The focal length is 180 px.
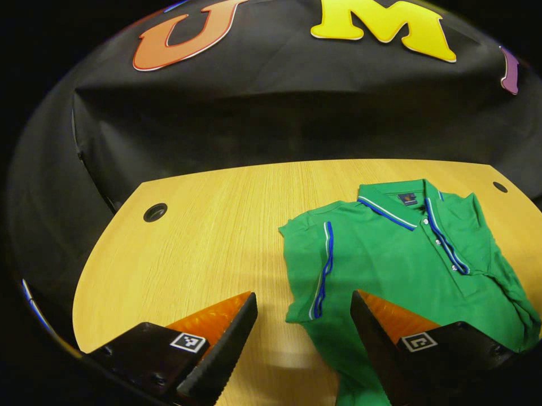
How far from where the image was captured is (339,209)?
0.222 meters

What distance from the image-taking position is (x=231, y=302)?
0.372 ft

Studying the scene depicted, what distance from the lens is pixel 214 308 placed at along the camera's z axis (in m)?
0.102

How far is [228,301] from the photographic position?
0.115m

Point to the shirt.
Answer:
(394, 254)

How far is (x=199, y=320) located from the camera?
0.083 meters

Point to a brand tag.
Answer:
(407,198)

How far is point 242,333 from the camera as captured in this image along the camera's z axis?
8.8cm

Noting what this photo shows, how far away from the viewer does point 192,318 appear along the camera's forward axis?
0.085m

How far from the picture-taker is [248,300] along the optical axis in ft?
0.391
